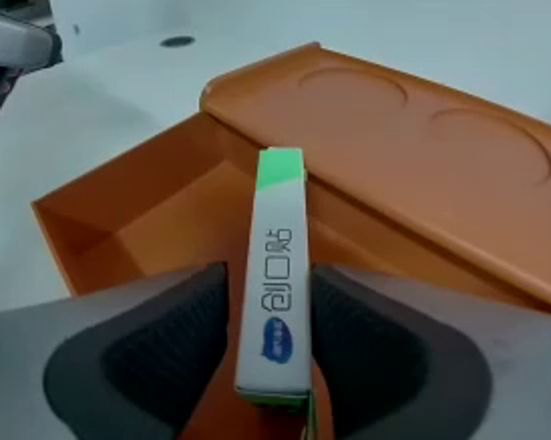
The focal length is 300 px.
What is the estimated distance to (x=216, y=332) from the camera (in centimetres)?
11.1

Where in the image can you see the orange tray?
(143, 201)

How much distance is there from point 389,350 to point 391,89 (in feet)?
0.670

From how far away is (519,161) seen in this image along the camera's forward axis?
0.161m

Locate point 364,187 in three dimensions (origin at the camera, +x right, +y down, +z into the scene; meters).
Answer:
(0.045, -0.015, 0.154)

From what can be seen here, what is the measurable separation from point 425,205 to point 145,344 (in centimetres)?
13.1

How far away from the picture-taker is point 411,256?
0.565 feet

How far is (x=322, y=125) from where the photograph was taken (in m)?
0.188

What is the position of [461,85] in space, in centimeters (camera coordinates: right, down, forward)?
(23.3, -14.9, 31.7)

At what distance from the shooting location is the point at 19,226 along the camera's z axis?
217 mm

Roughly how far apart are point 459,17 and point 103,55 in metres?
0.615

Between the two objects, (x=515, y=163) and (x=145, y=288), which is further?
(x=515, y=163)

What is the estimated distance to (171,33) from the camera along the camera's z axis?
56.7 centimetres

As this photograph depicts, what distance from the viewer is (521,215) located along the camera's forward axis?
136 millimetres

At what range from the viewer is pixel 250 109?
0.657ft

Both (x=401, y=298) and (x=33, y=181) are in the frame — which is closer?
(x=401, y=298)

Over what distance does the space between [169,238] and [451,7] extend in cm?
37.5

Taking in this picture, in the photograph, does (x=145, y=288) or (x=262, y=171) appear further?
(x=262, y=171)

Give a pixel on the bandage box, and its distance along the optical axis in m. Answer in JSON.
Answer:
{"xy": [274, 276], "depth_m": 0.114}
